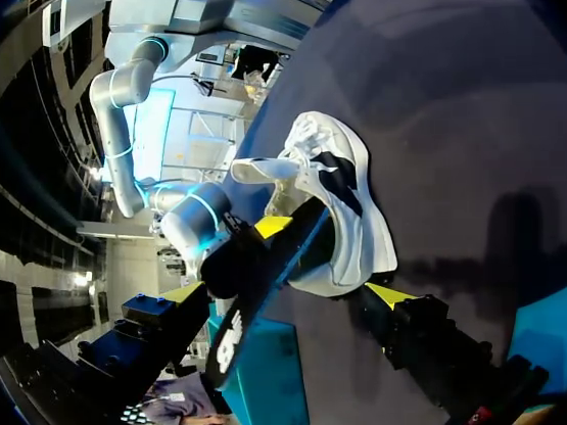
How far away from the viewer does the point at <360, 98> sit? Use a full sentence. The point at <360, 98> lies at roughly 28.4 cm from the camera.
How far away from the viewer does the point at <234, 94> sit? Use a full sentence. The point at <234, 94> lies at roughly 287.4 cm from the camera.
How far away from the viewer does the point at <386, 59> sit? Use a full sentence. The point at <386, 59> lies at roughly 22.9 cm from the camera.
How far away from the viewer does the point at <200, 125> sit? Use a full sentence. The point at <200, 125> lies at roughly 325.1 cm from the camera.
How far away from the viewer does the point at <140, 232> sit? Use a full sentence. The point at <140, 232> lies at roughly 552.8 cm from the camera.
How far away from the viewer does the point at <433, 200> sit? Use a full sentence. The point at <433, 200> lies at roughly 19.1 cm from the camera.
